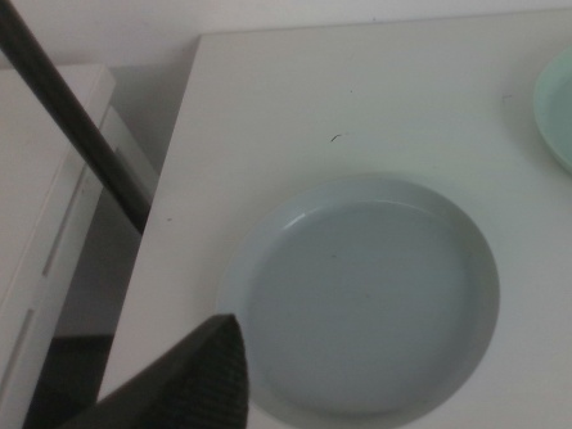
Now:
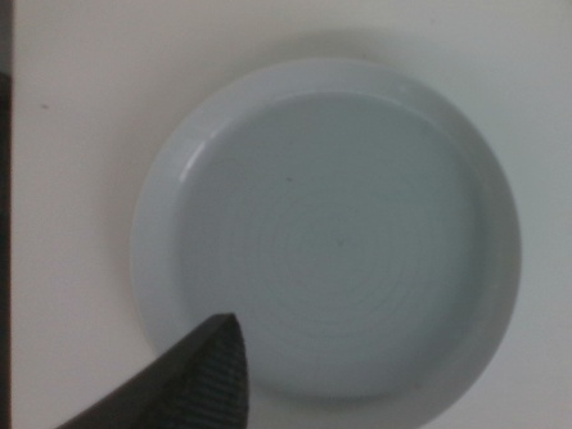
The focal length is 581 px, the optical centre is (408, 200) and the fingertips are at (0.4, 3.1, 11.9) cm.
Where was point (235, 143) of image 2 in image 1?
[297, 236]
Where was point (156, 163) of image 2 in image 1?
[242, 243]
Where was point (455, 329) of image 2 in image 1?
[452, 355]
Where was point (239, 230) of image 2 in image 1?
[295, 291]
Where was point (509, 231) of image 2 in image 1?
[490, 282]
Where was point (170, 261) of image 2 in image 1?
[243, 308]
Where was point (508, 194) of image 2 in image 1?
[488, 255]
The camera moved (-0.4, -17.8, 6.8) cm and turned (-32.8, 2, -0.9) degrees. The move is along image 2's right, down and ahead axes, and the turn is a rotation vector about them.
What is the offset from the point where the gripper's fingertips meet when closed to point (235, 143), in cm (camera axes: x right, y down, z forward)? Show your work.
Match in image 1: (297, 236)
Lens distortion: small
Without the rotation = (297, 236) rotated by (32.8, -2, 0.9) degrees = (260, -129)
Disparity in y = -129 − 143 = -272 px
Pixels from centre = -129 − 200 = -329 px
Depth = (focal length × move down − pixels from centre × move ahead) / disparity = (581 × (-17.8) − (-329) × 6.8) / (-272) = (-10341.8 − (-2237.2)) / (-272) = -8104.6 / (-272) = 29.8 cm
Right of the camera = (x − centre x) × depth / focal length = (235 − 408) × 29.8 / 581 = -8.9 cm
Down from the camera = (y − centre y) × depth / focal length = (143 − 200) × 29.8 / 581 = -2.9 cm
From the fingertips = (right, down, depth) − fingertips = (-8.9, -2.9, 29.8) − (0.4, 3.1, 11.9) = (-9.3, -6.0, 17.9) cm
Between the fingers? no
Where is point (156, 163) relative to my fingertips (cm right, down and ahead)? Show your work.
Match in image 1: (242, 243)
Lens distortion: small
Without the rotation = (242, 243) rotated by (32.8, -2, 0.9) degrees = (197, -122)
Disparity in y = -122 − 163 = -285 px
Pixels from centre = -122 − 200 = -322 px
Depth = (focal length × move down − pixels from centre × move ahead) / disparity = (581 × (-17.8) − (-322) × 6.8) / (-285) = (-10341.8 − (-2189.6)) / (-285) = -8152.2 / (-285) = 28.6 cm
Right of the camera = (x − centre x) × depth / focal length = (156 − 408) × 28.6 / 581 = -12.4 cm
Down from the camera = (y − centre y) × depth / focal length = (163 − 200) × 28.6 / 581 = -1.8 cm
From the fingertips = (right, down, depth) − fingertips = (-12.4, -1.8, 28.6) − (0.4, 3.1, 11.9) = (-12.8, -4.9, 16.7) cm
Between the fingers? no
